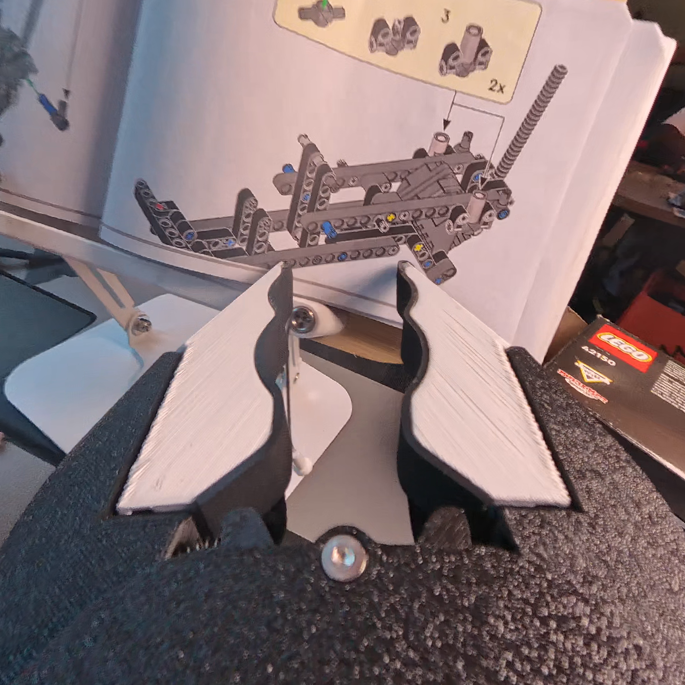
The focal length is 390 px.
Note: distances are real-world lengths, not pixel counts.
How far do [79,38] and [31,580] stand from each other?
0.606 feet

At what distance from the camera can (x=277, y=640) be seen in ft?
0.158

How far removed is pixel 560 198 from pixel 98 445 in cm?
15.8

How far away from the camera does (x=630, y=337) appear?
0.233 metres

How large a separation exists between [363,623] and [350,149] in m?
0.139

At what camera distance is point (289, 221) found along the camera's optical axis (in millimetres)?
149

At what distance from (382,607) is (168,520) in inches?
1.34

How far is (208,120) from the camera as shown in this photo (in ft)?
0.453

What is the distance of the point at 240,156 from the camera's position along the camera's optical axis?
0.463ft

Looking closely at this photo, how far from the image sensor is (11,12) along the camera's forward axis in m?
0.146

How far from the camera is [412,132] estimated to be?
137 millimetres

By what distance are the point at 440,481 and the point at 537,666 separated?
27 mm

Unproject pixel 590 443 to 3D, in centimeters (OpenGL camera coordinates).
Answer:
(4.6, -1.8, -7.3)

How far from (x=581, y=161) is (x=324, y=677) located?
162 mm

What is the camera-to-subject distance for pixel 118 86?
15.3 cm

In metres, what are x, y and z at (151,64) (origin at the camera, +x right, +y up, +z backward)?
(-0.071, 0.105, -0.138)

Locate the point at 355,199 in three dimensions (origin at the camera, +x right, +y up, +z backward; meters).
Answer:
(0.005, 0.056, -0.146)

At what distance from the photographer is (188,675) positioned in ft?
0.151
